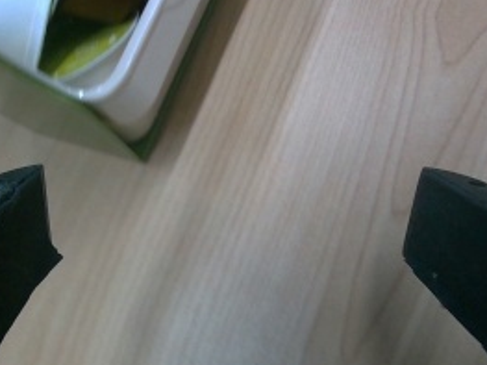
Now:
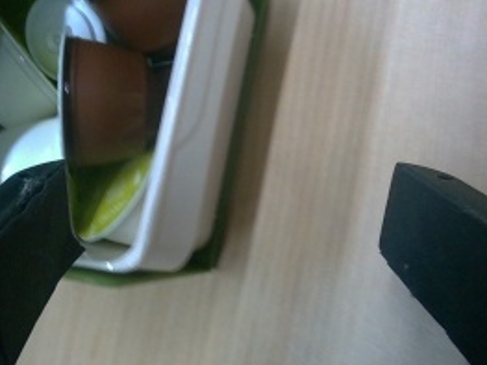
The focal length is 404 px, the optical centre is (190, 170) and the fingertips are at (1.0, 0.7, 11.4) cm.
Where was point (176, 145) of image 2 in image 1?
[165, 7]
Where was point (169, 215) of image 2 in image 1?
[141, 63]
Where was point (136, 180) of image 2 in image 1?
[110, 40]
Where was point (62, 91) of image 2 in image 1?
out of view
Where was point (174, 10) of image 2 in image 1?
out of view
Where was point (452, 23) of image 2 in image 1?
out of view
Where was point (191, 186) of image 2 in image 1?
[164, 48]
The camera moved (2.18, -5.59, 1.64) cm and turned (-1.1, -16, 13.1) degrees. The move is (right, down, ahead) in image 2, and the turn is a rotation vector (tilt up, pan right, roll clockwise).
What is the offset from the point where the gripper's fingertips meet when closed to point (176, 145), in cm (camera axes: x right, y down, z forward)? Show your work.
Same point in image 1: (165, 7)
Lens distortion: small
Without the rotation = (165, 7) rotated by (1.1, 16, -13.1) degrees = (240, -6)
Disparity in y = -6 − 145 = -151 px
Pixels from centre = -6 − 170 = -176 px
Depth = (focal length × move down − pixels from centre × move ahead) ÷ disparity = (404 × (-5.59) − (-176) × 1.64) ÷ (-151) = (-2258.36 − (-288.64)) ÷ (-151) = -1969.72 ÷ (-151) = 13.0 cm
Right of the camera = (x − centre x) × depth ÷ focal length = (176 − 190) × 13.0 ÷ 404 = -0.5 cm
Down from the camera = (y − centre y) × depth ÷ focal length = (145 − 170) × 13.0 ÷ 404 = -0.8 cm
Offset = (right, down, depth) − fingertips = (-0.5, -0.8, 13.0) − (1.0, 0.7, 11.4) = (-1.5, -1.5, 1.6) cm
If I closed now, would that point be between the fingertips? no
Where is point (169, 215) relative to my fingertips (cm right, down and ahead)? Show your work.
Same point in image 1: (141, 63)
Lens distortion: small
Without the rotation = (141, 63) rotated by (1.1, 16, -13.1) degrees = (230, 56)
Disparity in y = 56 − 215 = -159 px
Pixels from centre = 56 − 170 = -114 px
Depth = (focal length × move down − pixels from centre × move ahead) ÷ disparity = (404 × (-5.59) − (-114) × 1.64) ÷ (-159) = (-2258.36 − (-186.96)) ÷ (-159) = -2071.4 ÷ (-159) = 13.0 cm
Right of the camera = (x − centre x) × depth ÷ focal length = (169 − 190) × 13.0 ÷ 404 = -0.7 cm
Down from the camera = (y − centre y) × depth ÷ focal length = (215 − 170) × 13.0 ÷ 404 = 1.4 cm
Offset = (right, down, depth) − fingertips = (-0.7, 1.4, 13.0) − (1.0, 0.7, 11.4) = (-1.7, 0.7, 1.6) cm
If I closed now, would that point be between the fingertips? maybe
